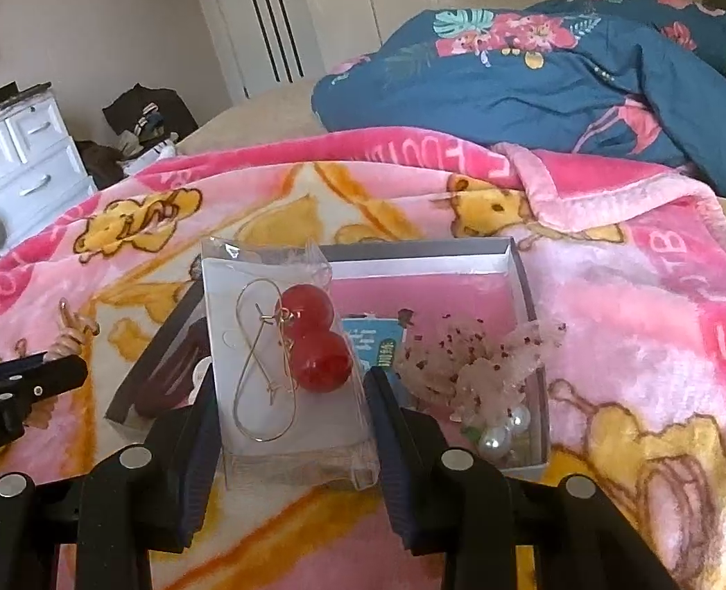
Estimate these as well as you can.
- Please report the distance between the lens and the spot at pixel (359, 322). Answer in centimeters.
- Its depth is about 37.0 cm.
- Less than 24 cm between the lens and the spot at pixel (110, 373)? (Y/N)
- N
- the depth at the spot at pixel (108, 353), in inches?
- The camera is 14.9 in from the spot at pixel (108, 353).
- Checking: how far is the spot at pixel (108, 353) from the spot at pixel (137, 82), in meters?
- They're about 2.454 m apart.
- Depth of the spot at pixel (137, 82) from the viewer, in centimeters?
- I'd estimate 210.2 cm.
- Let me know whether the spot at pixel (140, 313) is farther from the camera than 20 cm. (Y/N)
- Y
